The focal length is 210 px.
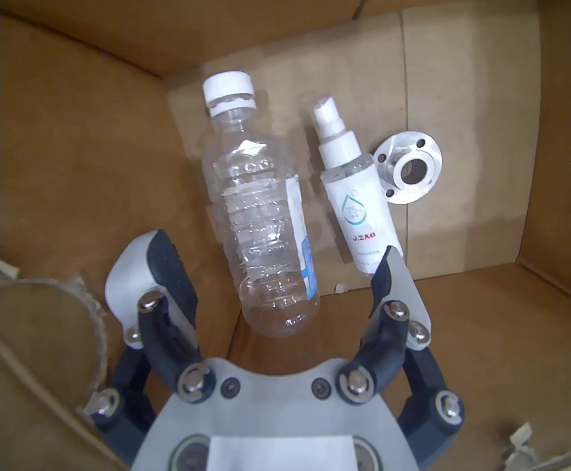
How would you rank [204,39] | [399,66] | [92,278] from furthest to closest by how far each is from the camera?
[399,66]
[204,39]
[92,278]

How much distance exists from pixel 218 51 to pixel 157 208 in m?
0.116

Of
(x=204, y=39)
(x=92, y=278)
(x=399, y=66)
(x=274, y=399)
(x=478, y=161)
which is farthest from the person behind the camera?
(x=478, y=161)

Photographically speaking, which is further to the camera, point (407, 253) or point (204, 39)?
point (407, 253)

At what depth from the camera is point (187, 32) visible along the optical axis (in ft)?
0.367

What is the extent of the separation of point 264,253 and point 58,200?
10.4cm

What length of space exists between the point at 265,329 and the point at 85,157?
0.150 m

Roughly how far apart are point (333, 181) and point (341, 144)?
0.025 meters

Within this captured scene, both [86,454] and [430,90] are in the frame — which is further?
[430,90]

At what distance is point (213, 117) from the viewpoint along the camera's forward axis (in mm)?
133

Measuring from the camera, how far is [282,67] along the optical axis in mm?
152

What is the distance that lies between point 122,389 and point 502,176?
0.940 feet

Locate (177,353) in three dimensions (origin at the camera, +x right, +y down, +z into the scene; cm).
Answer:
(-3.3, 3.7, 6.7)

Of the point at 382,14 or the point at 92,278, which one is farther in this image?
the point at 382,14

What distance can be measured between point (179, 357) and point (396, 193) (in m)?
0.185

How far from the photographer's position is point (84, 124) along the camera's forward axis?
0.094m

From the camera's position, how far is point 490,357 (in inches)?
5.15

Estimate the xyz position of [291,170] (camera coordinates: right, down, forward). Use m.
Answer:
(0.009, -0.045, 0.140)

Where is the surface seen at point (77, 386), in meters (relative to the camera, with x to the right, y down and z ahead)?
(-0.075, 0.055, 0.072)

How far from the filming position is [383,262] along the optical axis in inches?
4.29

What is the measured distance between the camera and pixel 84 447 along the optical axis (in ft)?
0.219

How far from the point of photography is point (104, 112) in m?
0.106

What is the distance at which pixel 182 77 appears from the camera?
158 mm
